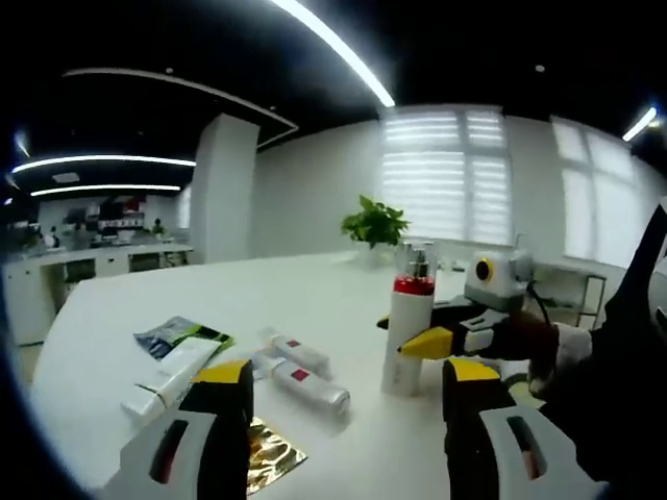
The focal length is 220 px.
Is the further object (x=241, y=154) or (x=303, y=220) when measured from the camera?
(x=303, y=220)

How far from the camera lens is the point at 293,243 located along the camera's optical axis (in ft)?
10.962

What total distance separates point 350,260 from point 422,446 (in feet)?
3.921

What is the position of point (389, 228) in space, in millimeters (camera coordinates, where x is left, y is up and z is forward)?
(-230, 177, 1096)

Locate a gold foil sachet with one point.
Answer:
[266, 458]

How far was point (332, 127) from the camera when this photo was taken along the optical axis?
2.864 meters

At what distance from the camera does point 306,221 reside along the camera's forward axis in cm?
319.0

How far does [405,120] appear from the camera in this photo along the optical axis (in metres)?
2.350

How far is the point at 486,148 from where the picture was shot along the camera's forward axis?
191.8 cm

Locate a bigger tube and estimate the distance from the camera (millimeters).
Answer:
(173, 361), 183 millimeters

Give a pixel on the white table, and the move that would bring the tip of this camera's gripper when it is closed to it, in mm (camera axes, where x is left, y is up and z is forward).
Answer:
(156, 303), offset (443, -45, 256)

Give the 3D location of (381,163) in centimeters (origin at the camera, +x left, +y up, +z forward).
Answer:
(-48.2, 127.7, 257.3)

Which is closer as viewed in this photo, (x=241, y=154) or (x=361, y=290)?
(x=361, y=290)

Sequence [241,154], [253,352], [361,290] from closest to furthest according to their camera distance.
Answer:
[253,352] → [361,290] → [241,154]

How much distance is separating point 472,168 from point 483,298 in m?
2.508

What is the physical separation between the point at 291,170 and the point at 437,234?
2.442 meters

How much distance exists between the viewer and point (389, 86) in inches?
82.18

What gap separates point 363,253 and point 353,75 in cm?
228.3

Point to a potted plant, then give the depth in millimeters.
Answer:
(378,222), 1103 millimeters

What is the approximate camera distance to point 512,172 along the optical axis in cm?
179.3

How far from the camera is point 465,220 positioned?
216.0cm

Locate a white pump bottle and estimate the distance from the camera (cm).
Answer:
[408,335], 19.4 cm
